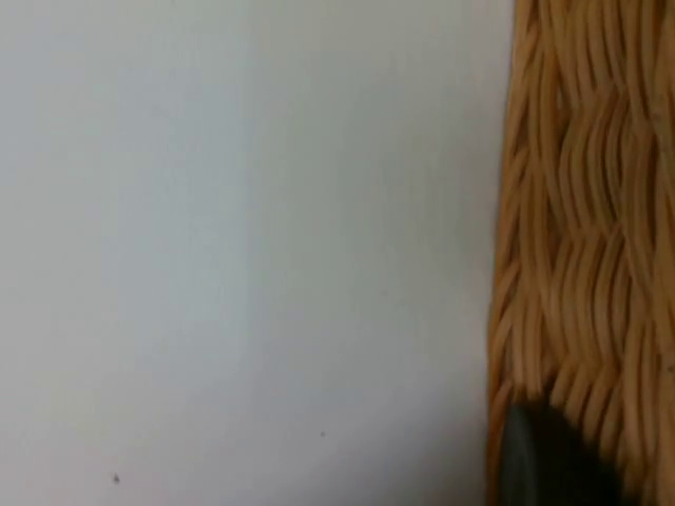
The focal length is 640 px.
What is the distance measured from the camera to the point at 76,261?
141mm

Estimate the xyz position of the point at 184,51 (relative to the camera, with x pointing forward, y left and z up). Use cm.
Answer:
(11.2, 2.7, 3.7)

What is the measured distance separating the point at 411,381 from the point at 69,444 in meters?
0.078

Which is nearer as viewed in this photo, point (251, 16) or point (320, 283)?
point (251, 16)

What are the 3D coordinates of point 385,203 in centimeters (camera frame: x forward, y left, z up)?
(12.1, -0.8, 1.1)

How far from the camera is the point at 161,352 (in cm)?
14.9

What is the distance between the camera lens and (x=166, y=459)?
0.490 feet

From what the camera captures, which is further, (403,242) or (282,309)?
(282,309)

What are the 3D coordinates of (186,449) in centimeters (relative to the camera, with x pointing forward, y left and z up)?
(15.1, 3.6, -4.3)

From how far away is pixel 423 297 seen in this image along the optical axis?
0.401 feet

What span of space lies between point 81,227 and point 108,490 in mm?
59

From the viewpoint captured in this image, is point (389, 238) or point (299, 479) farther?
point (299, 479)

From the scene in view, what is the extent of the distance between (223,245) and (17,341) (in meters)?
0.048

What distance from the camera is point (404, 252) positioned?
4.80 inches

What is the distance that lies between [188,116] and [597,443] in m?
0.087

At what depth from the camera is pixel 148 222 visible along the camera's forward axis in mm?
147

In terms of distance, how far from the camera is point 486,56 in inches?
4.94

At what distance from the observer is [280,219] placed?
0.156 metres

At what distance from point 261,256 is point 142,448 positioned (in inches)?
2.02

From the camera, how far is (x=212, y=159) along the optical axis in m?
0.116
